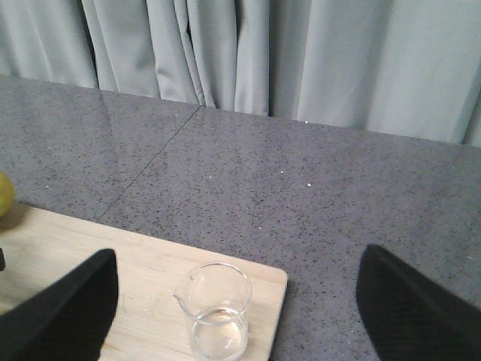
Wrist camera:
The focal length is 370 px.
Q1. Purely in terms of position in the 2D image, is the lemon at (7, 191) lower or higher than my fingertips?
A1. Higher.

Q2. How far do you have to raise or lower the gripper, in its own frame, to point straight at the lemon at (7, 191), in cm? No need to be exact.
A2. Down 8 cm.

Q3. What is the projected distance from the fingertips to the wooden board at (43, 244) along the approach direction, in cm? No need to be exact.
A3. 22 cm.

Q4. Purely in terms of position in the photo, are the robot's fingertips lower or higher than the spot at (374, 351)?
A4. Higher.

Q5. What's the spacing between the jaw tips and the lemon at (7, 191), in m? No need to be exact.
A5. 0.34 m.

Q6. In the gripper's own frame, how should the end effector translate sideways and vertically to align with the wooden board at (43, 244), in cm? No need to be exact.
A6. Left 19 cm, down 12 cm.

